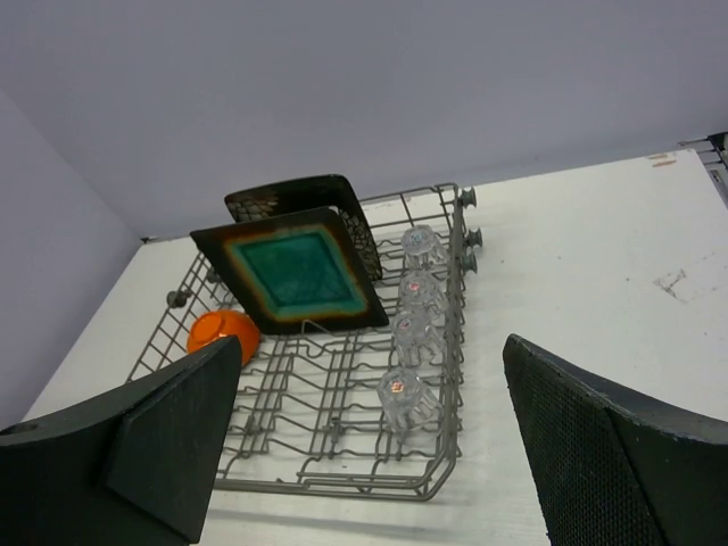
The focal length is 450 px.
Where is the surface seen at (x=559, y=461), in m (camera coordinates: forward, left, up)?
(0.106, -0.044, -0.043)

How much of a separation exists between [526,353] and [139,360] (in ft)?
2.404

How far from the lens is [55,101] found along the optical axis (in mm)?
829

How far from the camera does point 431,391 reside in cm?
47.6

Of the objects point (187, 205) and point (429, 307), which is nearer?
point (429, 307)

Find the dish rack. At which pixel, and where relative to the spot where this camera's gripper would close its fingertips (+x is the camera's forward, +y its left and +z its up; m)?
[329, 489], offset (0.349, 0.048, -0.217)

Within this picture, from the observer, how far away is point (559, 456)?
0.106 m

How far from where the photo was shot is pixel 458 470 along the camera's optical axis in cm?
46.2

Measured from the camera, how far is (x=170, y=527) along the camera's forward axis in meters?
0.098

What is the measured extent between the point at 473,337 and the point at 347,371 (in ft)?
0.556

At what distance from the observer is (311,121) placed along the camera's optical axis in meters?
0.770

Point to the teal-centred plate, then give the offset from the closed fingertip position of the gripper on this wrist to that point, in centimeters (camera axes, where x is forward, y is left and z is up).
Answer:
(302,271), offset (43.2, 9.1, 2.9)

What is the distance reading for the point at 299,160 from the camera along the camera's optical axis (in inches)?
32.86

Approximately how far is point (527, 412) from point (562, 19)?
64.2 cm

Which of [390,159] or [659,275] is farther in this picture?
[390,159]

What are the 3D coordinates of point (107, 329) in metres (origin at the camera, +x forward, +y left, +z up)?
(0.853, 0.511, -0.095)

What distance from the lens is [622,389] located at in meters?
0.098

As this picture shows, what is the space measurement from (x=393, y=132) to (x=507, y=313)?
0.377 metres

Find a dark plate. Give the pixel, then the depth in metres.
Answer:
[273, 197], 0.615 metres
